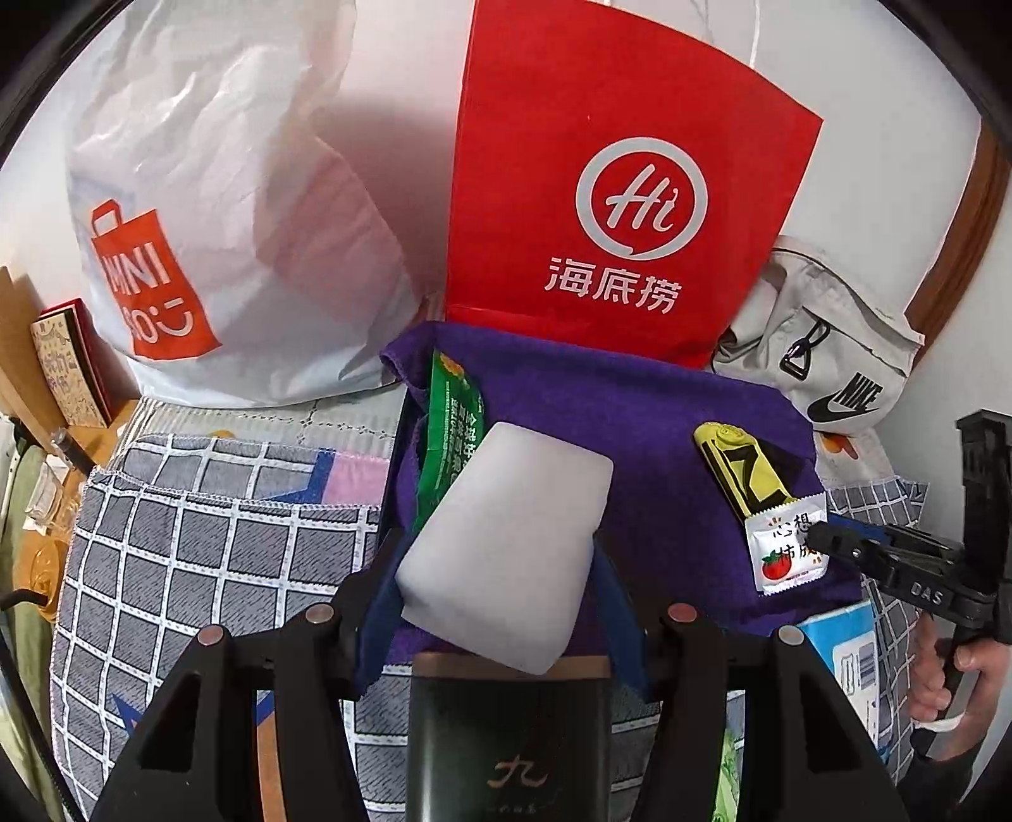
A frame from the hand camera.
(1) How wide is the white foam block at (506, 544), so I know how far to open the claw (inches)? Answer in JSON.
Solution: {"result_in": 2.0}
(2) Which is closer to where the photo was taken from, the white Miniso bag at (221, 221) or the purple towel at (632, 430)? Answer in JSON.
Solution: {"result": "white Miniso bag"}
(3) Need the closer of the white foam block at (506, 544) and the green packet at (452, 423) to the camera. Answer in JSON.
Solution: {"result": "white foam block"}
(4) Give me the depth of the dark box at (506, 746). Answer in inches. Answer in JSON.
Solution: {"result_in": 4.2}
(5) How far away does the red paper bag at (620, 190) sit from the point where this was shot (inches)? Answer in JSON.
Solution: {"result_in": 7.3}
